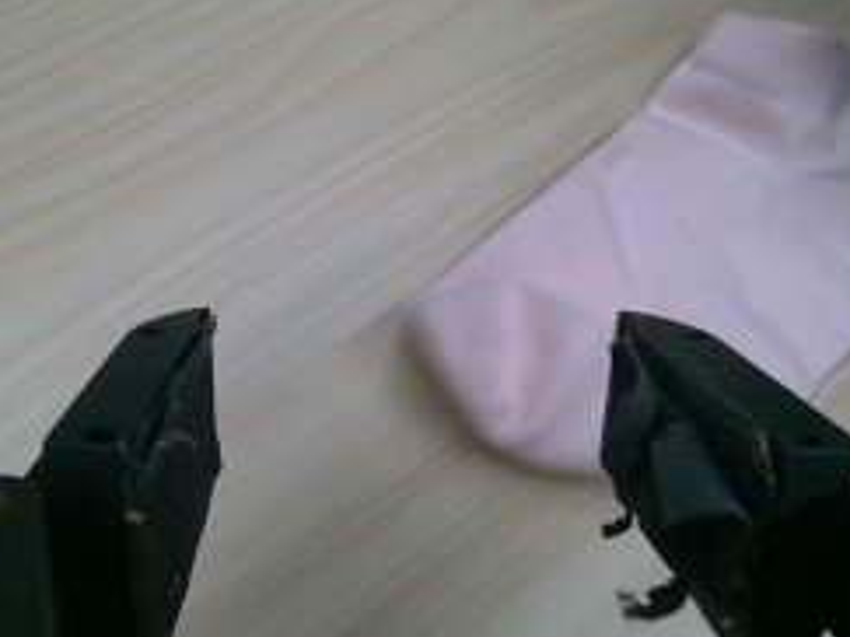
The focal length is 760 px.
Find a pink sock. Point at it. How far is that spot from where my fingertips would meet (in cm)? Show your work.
Where the fingertips would meet: pixel (411, 379), depth ≈ 11.4 cm
Pink sock: pixel (771, 208), depth ≈ 20.3 cm
Forward = object depth - fingertip depth = 20.3 - 11.4 = 8.9 cm
Right of the fingertips ≈ 10.4 cm
Down from the fingertips ≈ -4.0 cm
Total distance = sqrt(forward^2 + right^2 + down^2) = sqrt(8.9^2 + 10.4^2 + (-4.0)^2) = 14.3 cm
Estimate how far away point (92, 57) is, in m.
0.210
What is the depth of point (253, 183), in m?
0.196
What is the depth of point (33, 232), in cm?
18.7
